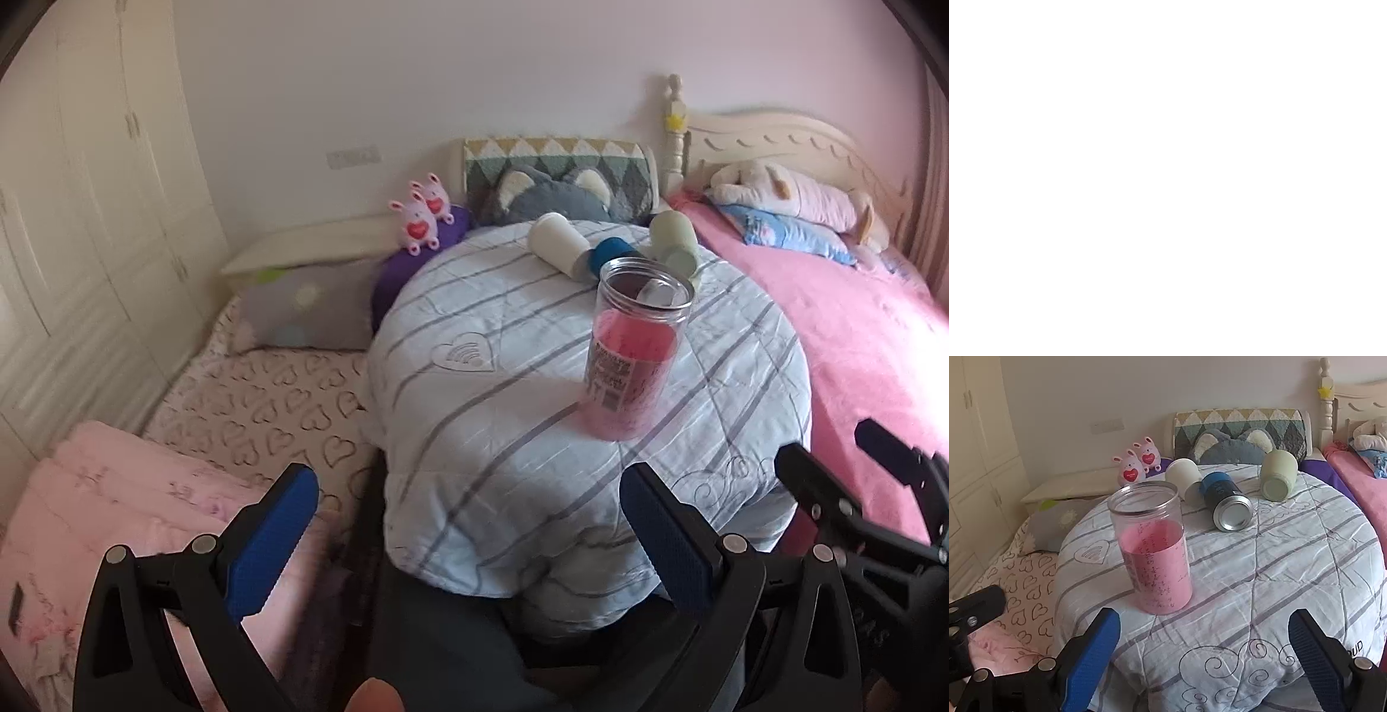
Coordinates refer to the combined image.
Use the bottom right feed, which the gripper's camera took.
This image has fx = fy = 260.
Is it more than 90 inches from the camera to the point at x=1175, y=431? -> No
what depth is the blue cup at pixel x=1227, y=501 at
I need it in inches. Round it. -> Approx. 14 inches
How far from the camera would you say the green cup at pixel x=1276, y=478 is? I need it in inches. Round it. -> Approx. 17 inches
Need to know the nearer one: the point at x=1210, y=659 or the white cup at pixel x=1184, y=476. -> The point at x=1210, y=659
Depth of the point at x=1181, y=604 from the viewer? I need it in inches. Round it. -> Approx. 11 inches
